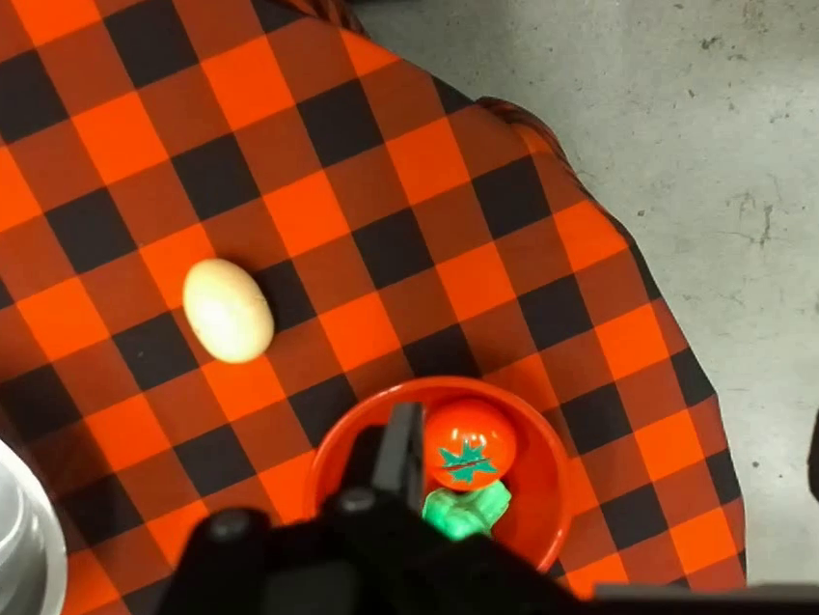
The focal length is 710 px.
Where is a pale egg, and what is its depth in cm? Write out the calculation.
Position in the image: (228, 310)
Endpoints: (202, 261), (251, 360)
Span in pixels = √((251 - 202)² + (360 - 261)²) = 110 px
Actual span ≈ 6.3 cm
Depth = focal length · actual span / span in pixels = 710 · 6.3 / 110 = 40.7 cm
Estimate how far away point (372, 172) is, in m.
0.429
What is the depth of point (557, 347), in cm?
46.5
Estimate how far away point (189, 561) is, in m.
0.102
